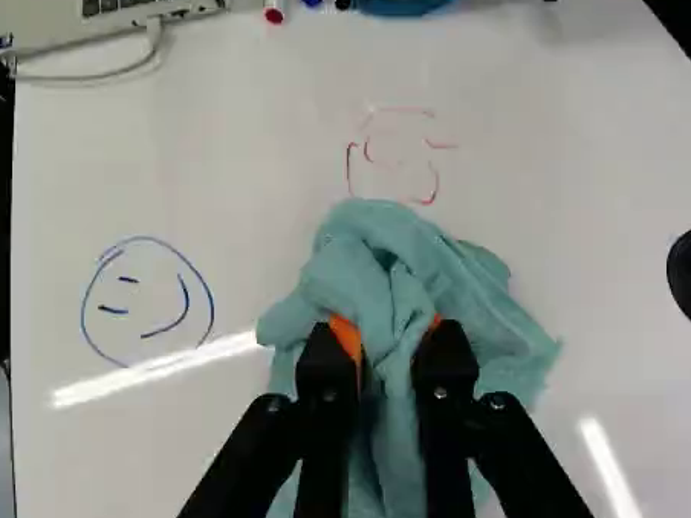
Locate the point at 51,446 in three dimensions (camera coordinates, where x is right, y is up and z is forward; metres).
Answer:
(-0.186, -0.119, 0.254)

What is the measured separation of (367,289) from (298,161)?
0.190 metres

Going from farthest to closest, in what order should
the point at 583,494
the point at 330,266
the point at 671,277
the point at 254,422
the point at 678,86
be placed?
the point at 678,86 > the point at 671,277 > the point at 583,494 > the point at 330,266 > the point at 254,422

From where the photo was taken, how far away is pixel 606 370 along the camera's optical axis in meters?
0.229

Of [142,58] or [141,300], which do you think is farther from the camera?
[142,58]

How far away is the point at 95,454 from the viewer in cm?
25.0

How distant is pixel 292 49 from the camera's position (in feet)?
1.116

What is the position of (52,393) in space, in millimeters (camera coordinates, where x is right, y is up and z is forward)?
(-192, -89, 265)

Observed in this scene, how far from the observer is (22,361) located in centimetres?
27.3

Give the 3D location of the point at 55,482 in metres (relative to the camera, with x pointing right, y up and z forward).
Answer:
(-0.178, -0.138, 0.247)

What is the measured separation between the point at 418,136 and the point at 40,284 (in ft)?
1.006

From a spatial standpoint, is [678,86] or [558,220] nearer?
[558,220]

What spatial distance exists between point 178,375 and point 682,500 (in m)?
0.330

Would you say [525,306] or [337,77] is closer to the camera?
[525,306]

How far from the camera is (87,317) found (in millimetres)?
280

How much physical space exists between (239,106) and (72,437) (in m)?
0.270

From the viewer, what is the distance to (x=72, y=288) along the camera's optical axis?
0.945ft

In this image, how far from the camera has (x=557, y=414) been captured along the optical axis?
0.739 feet

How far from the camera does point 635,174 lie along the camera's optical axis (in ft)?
0.879

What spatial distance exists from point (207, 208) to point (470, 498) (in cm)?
26.8

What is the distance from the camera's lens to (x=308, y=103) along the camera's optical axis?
12.59 inches

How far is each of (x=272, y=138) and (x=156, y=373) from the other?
0.196 m

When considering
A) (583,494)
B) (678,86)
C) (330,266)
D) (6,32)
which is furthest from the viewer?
(6,32)
